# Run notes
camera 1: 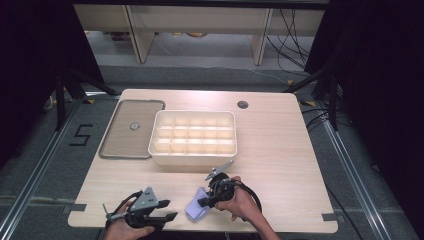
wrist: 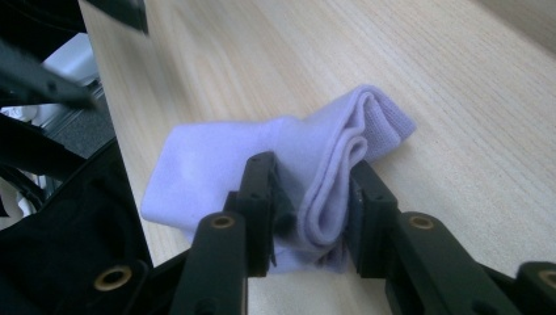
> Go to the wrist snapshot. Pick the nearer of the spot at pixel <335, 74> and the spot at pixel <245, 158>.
The spot at pixel <245, 158>.
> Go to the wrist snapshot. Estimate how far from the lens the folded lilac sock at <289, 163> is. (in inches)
Roughly 3.3 inches.
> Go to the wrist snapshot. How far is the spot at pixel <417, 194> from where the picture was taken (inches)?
Roughly 4.1 inches.
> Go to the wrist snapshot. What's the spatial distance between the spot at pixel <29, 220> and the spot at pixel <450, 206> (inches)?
Roughly 15.8 inches.
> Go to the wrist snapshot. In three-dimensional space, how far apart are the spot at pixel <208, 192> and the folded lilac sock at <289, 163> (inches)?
Roughly 1.1 inches.
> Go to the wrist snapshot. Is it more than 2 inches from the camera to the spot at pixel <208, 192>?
Yes.
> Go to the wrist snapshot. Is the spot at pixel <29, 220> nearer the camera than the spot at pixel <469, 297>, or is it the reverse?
The spot at pixel <469, 297>.
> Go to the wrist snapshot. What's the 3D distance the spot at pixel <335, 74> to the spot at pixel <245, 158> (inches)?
Roughly 2.5 inches.
